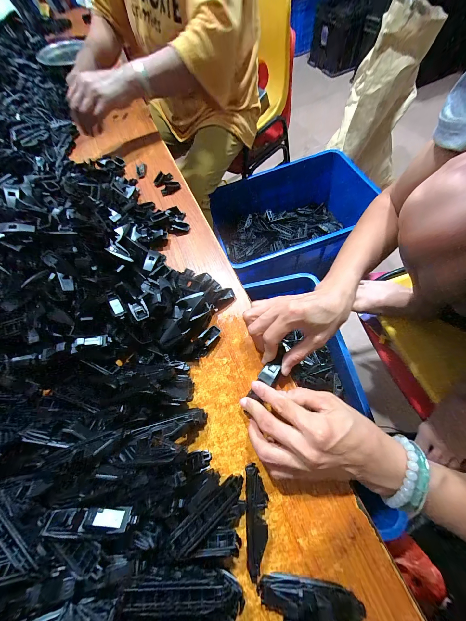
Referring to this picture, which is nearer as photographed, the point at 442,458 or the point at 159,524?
the point at 159,524

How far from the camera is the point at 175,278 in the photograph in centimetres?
33.0

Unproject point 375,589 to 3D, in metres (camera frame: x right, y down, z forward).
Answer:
(0.119, 0.232, 0.180)

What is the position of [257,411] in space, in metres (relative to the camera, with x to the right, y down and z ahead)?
(0.025, 0.102, 0.218)

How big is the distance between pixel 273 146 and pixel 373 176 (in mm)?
480

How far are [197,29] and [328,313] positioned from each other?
0.634 metres

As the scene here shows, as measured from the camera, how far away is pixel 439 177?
0.188 m

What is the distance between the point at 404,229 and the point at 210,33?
0.567 m

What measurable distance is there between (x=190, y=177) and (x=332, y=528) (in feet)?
2.502

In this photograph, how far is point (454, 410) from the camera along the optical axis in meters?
0.366

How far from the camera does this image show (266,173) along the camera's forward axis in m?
0.868

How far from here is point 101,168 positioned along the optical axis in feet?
1.566

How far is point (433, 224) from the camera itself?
194 millimetres

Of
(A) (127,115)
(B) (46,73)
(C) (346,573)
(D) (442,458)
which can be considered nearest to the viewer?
(C) (346,573)

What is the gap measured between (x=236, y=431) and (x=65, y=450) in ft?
0.545

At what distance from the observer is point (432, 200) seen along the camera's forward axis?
0.191 m

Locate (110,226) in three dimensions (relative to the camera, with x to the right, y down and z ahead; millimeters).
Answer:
(-196, -134, 345)

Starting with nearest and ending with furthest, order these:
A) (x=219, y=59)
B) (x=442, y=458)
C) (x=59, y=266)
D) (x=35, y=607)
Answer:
1. (x=35, y=607)
2. (x=59, y=266)
3. (x=442, y=458)
4. (x=219, y=59)

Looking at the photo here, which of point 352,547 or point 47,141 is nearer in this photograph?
point 352,547

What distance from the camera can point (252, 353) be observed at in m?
0.280

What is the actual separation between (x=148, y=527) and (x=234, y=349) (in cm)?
18.0

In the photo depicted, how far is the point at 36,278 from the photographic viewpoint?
0.290 m

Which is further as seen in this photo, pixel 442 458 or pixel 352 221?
pixel 352 221
